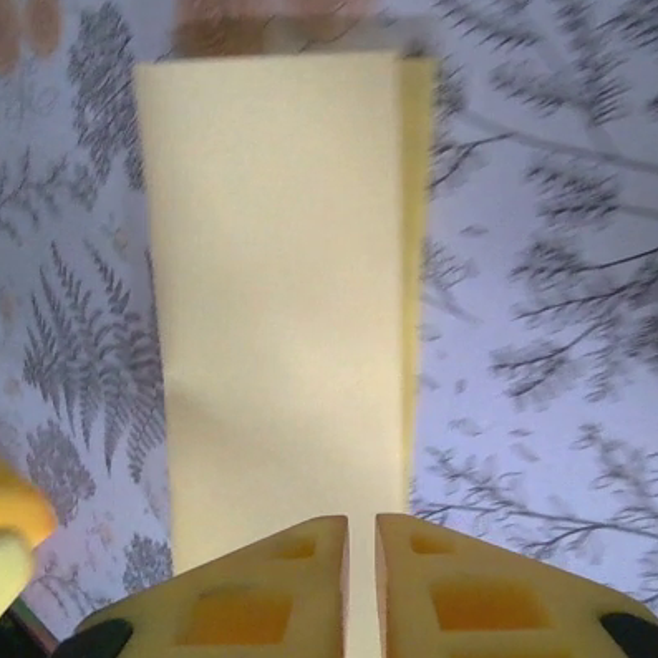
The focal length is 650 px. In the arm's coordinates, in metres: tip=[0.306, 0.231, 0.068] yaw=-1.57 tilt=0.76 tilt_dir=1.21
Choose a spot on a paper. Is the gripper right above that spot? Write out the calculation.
Paper: pixel (274, 154)
Spot straight below the gripper: (543, 426)
Gap right in the image ≈ -0.066 m
Gap up in the image ≈ 0.057 m
Image right, in the arm's axes = (cos(yaw), sin(yaw)) = (cos(-1.57), sin(-1.57)) = (0.001, -1.000)
Image up, in the arm's axes = (-sin(yaw), cos(yaw)) = (1.000, 0.001)
Move = gap right × image right + gap up × image up = -0.066 × (0.001, -1.000) + 0.057 × (1.000, 0.001) = (0.057, 0.066) m
New position = tip + move = (0.306, 0.231) + (0.057, 0.066) = (0.363, 0.297) m
Length of the move = √(0.057² + 0.066²) = 0.087 m
Lined up (within 0.02 m)? 0.087 ≥ 0.02, so no
